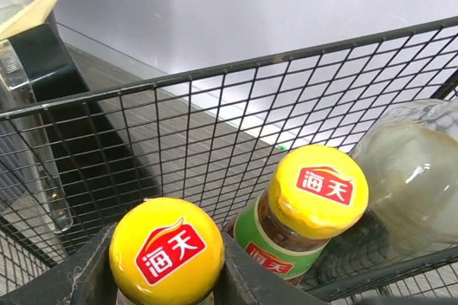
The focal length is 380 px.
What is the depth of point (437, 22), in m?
0.15
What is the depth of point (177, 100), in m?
0.42
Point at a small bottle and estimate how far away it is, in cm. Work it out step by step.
Position in the image: (167, 250)
Edges: (112, 275), (223, 248)
Size in pixels = √((223 - 112)² + (275 - 248)²) = 114 px
True size ≈ 3.4 cm
Distance = focal length · true size / size in pixels = 380 · 3.4 / 114 = 11.3 cm
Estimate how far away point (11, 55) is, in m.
0.19
